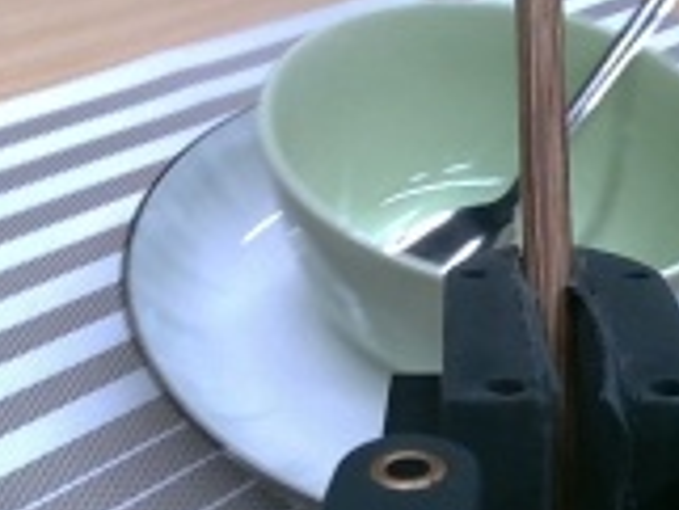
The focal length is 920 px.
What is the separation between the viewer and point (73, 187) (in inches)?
12.29

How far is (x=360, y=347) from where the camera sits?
0.259 metres

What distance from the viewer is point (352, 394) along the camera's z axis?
0.814 ft

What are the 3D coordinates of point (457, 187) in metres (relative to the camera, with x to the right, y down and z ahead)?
(0.037, -0.021, 0.281)

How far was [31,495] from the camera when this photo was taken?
22.9 cm

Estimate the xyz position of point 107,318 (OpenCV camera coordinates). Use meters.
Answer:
(-0.065, 0.018, 0.272)

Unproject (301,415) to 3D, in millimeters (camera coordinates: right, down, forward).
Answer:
(-9, 42, 241)

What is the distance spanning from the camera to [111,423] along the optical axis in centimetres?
24.5

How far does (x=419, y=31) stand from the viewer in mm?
265

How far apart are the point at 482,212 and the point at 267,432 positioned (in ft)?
0.275

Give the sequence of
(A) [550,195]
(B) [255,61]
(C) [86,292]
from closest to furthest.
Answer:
(A) [550,195] → (C) [86,292] → (B) [255,61]

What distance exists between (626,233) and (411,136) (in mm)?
70

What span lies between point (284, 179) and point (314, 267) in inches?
1.02

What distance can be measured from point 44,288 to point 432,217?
4.54 inches

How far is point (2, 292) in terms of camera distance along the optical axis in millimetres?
277

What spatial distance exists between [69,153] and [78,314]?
0.076 metres

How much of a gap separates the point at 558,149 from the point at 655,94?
17.6cm

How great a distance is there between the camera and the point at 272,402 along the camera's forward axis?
0.243 metres

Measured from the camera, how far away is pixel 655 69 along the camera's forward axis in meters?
0.251

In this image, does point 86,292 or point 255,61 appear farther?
point 255,61

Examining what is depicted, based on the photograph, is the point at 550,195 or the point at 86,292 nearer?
the point at 550,195

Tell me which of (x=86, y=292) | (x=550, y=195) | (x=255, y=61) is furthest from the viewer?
(x=255, y=61)
